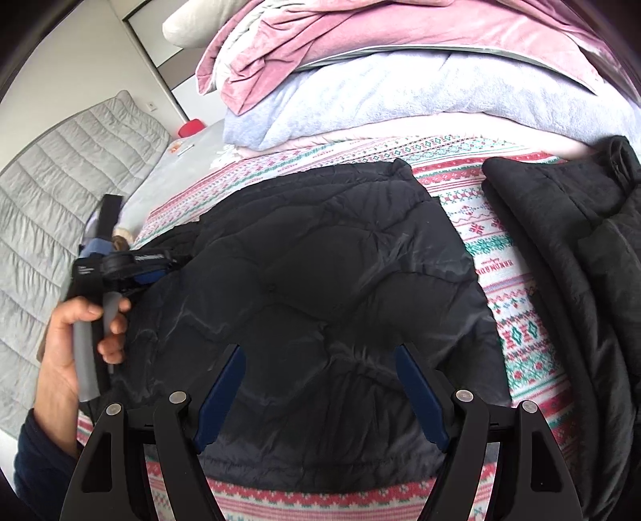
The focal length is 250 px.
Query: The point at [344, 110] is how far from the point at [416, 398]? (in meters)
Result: The segment joining the point at [416, 398] and the point at [344, 110] has a length of 0.428 m.
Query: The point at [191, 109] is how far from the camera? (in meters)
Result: The distance from the camera to the point at [191, 109] is 1.604 m.
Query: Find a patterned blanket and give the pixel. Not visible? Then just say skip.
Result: [496, 264]
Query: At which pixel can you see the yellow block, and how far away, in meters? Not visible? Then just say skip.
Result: skip
